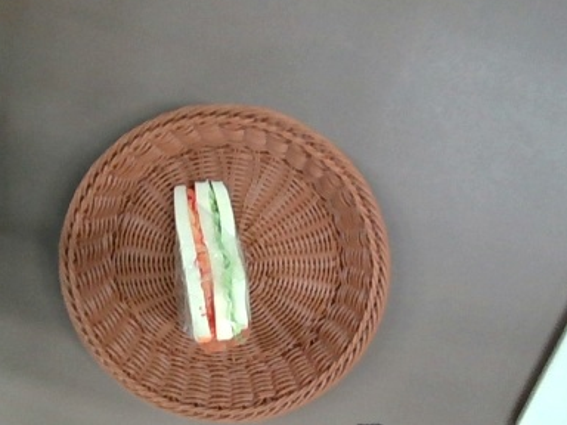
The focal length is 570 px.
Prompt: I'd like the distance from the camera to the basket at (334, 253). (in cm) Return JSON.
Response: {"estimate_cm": 55.0}

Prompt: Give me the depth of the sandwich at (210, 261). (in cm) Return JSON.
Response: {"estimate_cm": 47.1}

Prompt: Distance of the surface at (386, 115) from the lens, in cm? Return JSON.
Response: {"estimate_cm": 54.0}

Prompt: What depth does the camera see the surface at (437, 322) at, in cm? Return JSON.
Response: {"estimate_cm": 57.8}

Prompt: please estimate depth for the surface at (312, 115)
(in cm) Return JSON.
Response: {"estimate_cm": 53.8}

